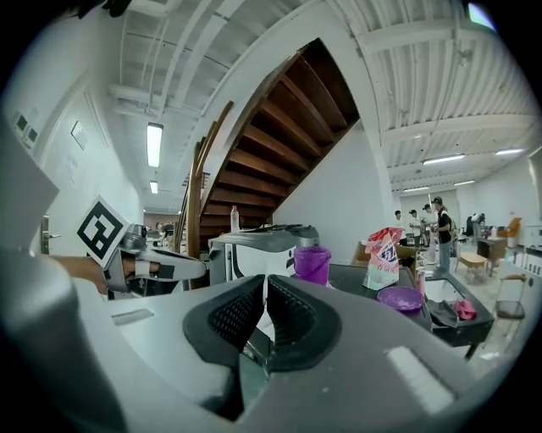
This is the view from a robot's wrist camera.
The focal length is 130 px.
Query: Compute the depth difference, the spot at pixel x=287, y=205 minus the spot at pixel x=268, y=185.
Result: 11.1 inches
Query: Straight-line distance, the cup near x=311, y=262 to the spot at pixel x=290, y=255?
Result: 17.0 inches
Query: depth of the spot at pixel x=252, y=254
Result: 30.2 inches
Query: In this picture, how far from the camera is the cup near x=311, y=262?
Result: 18.5 inches
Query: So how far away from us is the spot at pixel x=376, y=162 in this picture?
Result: 49.7 inches
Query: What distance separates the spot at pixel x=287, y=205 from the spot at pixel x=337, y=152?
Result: 42.9 inches
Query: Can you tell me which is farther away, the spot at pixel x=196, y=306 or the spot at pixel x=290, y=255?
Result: The spot at pixel x=290, y=255
